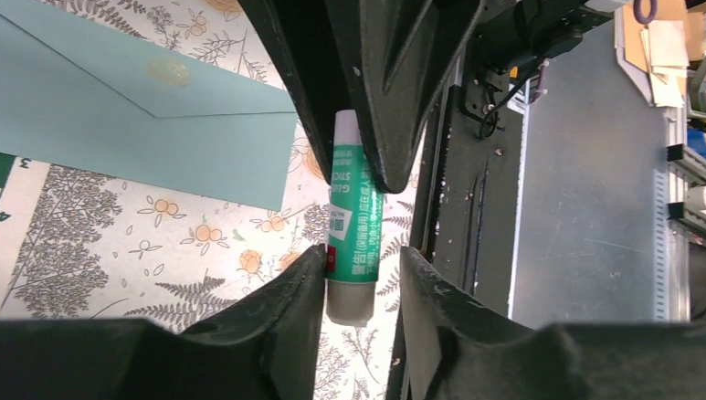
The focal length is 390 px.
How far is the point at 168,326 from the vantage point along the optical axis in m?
0.29

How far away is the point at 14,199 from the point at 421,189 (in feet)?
1.11

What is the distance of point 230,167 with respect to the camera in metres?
0.33

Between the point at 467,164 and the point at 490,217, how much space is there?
0.07 meters

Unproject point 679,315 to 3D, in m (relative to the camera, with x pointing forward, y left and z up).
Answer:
(0.644, -0.563, -0.199)

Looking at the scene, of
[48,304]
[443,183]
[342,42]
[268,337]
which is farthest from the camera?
[443,183]

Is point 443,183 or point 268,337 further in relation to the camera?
point 443,183

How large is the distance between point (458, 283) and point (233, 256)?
9.52 inches

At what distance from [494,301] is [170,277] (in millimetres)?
341

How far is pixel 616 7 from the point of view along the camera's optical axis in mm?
351

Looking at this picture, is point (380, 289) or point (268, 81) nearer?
point (268, 81)

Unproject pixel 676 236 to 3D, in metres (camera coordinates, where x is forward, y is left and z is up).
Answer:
(0.673, -0.580, -0.066)

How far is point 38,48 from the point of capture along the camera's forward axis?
0.28m

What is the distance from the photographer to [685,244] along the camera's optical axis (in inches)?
26.95

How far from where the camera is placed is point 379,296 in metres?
0.38

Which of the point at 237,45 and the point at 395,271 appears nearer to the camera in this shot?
the point at 237,45

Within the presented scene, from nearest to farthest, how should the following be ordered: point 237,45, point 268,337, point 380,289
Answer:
point 268,337, point 237,45, point 380,289

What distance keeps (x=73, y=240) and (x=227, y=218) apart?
0.341 feet

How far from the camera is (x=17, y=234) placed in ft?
0.86

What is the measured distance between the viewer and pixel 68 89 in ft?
0.94

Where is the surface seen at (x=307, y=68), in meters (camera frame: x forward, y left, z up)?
(0.136, 0.016, 0.045)

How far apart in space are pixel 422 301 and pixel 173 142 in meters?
0.28

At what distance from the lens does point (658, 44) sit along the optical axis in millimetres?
713
